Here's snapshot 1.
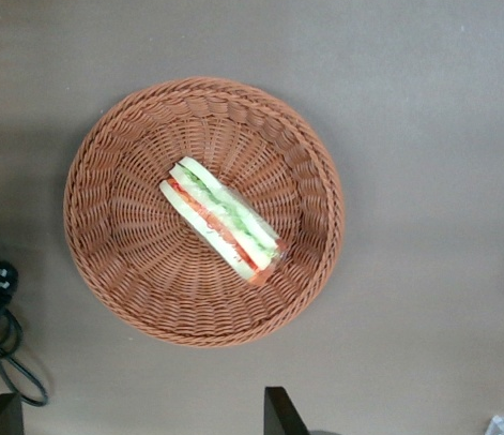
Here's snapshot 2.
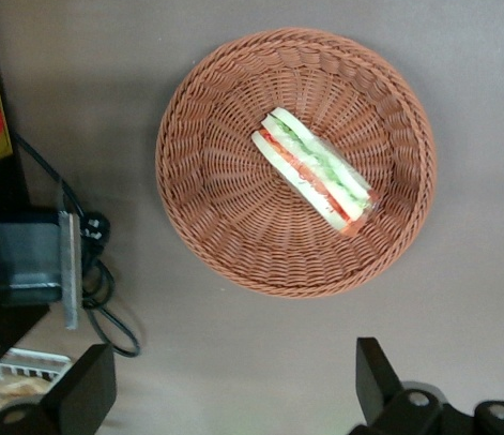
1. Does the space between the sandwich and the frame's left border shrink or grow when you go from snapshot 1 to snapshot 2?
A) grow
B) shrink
A
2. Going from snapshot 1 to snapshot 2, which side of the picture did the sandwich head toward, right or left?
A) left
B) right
B
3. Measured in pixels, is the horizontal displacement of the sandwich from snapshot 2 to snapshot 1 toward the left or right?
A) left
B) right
A
